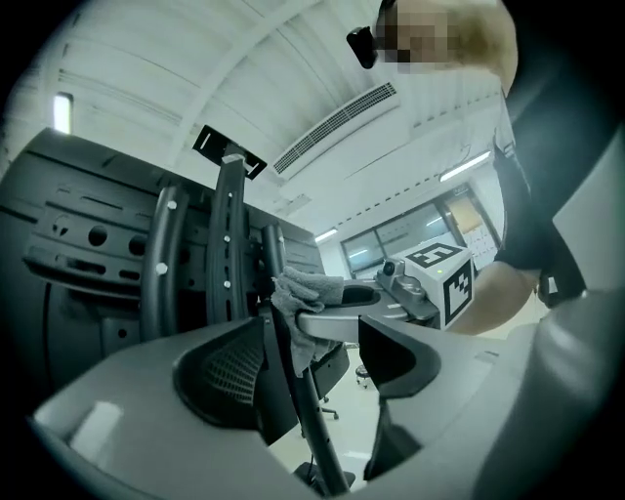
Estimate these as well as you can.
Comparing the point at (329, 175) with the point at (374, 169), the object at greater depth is the point at (374, 169).
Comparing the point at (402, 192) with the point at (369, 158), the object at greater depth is the point at (402, 192).
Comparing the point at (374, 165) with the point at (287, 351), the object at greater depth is the point at (374, 165).
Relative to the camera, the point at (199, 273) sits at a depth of 21 cm.
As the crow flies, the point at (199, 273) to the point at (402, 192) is 373 cm.
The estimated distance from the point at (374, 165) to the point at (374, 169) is 46 cm.
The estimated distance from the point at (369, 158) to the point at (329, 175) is 52 cm.
